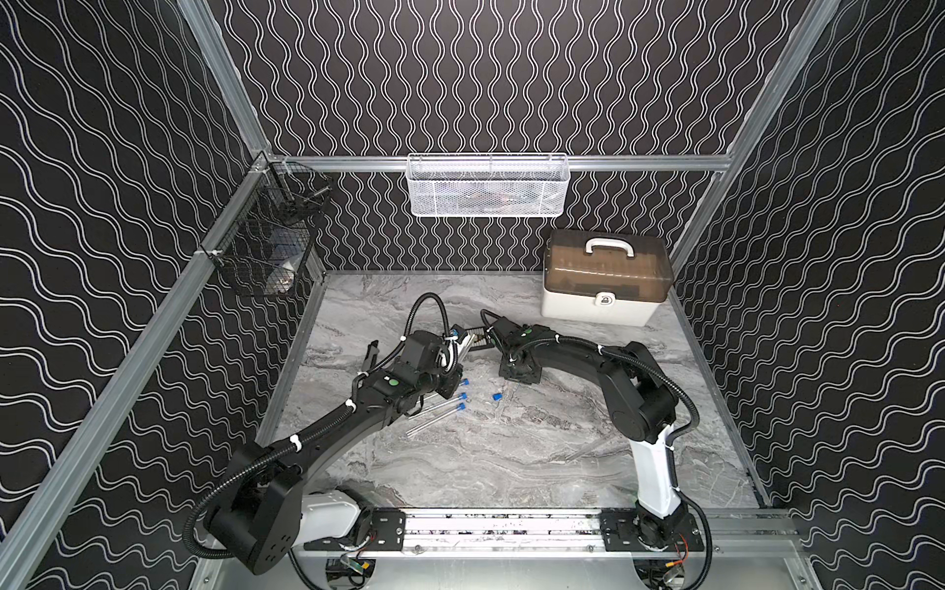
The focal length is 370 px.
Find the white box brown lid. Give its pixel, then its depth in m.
(589, 277), 0.938 m
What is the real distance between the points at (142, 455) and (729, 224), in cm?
136.7
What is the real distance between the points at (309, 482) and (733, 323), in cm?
103.5
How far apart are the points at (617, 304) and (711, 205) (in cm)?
39.6
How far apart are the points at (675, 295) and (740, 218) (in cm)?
35.8
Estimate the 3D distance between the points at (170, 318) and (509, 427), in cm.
71.7
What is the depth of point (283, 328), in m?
1.07
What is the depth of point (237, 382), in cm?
85.5
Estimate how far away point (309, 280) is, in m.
1.23
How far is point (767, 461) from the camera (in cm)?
84.3
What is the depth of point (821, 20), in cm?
70.8
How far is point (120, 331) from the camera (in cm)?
56.3
